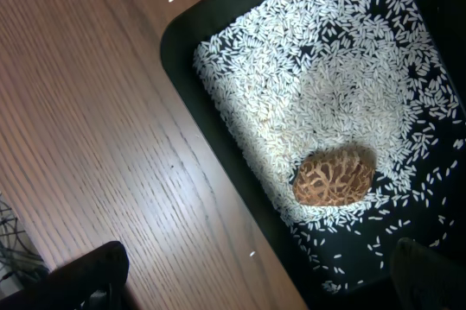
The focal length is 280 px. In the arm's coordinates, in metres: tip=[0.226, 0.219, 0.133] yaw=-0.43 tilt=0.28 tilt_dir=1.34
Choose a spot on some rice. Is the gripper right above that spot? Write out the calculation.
Rice: at (327, 86)
Going straight down, the gripper lands at: (268, 167)
Error right in the picture ≈ 0.045 m
Error up in the picture ≈ 0.066 m
Picture right, in the arm's axes = (cos(yaw), sin(yaw)) = (cos(-0.43), sin(-0.43)) = (0.909, -0.417)
Picture up, in the arm's axes = (-sin(yaw), cos(yaw)) = (0.417, 0.909)
Move = error right × picture right + error up × picture up = 0.045 × (0.909, -0.417) + 0.066 × (0.417, 0.909) = (0.068, 0.041) m
New position = tip + move = (0.226, 0.219) + (0.068, 0.041) = (0.294, 0.260) m
Length of the move = √(0.068² + 0.041²) = 0.079 m
Lined up (within 0.02 m)? 0.079 ≥ 0.02, so no
